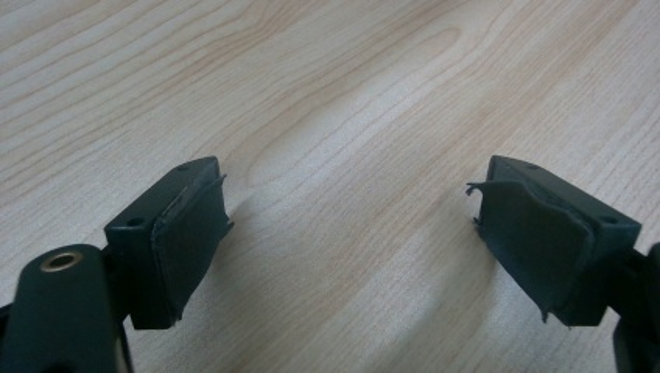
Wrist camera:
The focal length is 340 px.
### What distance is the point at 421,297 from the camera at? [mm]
~107 mm

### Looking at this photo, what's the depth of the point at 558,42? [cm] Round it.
~15 cm

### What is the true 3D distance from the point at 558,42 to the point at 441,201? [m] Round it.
~0.10 m

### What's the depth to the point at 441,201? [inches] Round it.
~5 in

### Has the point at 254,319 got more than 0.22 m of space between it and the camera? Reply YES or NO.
NO

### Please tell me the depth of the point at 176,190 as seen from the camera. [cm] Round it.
~7 cm

